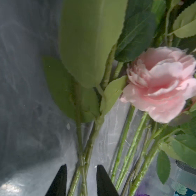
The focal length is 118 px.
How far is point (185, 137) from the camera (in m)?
0.13
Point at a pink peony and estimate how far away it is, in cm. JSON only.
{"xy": [160, 84], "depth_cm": 10.2}
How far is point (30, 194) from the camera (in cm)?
9.6
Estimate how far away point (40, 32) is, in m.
0.07
